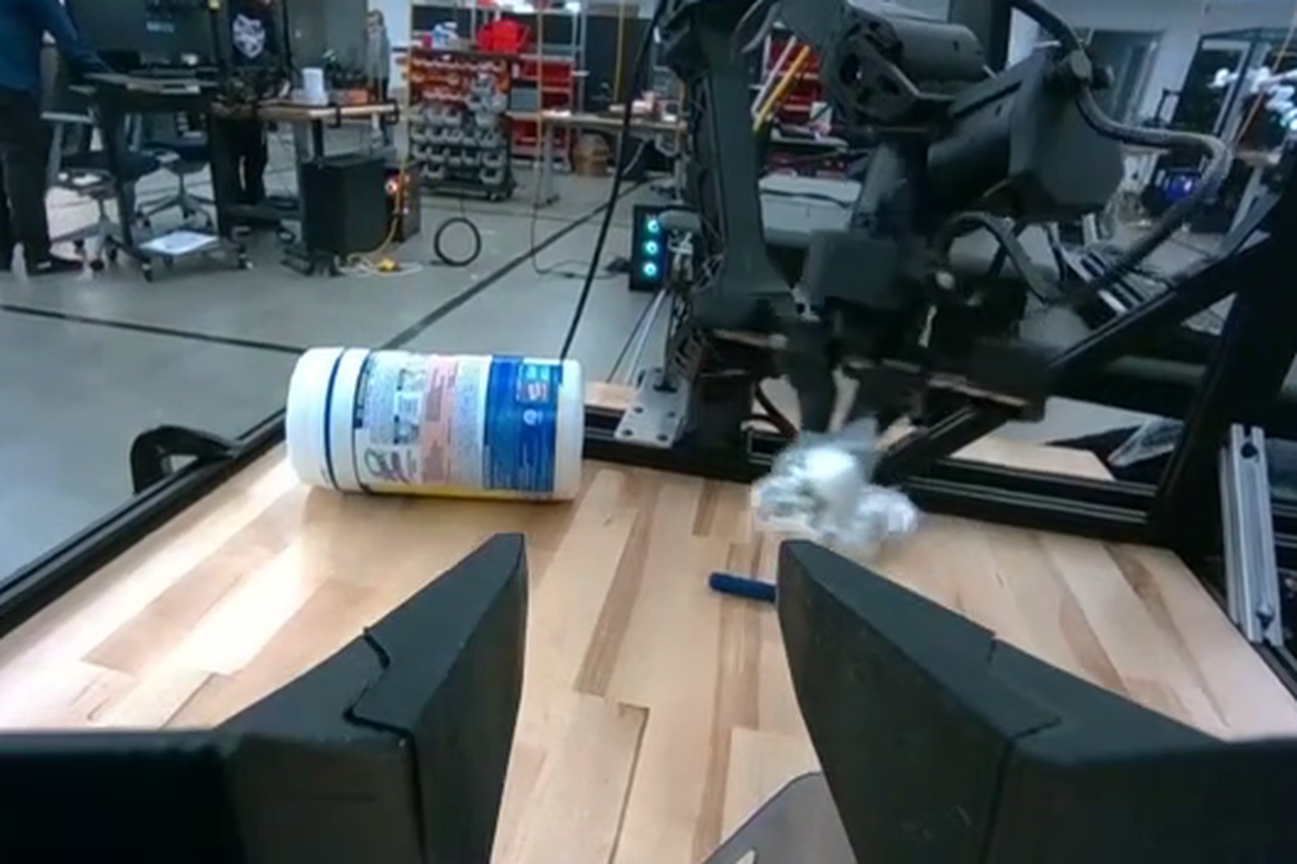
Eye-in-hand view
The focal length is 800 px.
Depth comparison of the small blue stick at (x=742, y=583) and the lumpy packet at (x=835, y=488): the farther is the small blue stick.
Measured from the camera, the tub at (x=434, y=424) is 55.7 centimeters away.
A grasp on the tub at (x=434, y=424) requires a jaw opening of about 9.9 centimeters.
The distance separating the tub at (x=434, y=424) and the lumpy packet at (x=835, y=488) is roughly 28.1 centimeters.
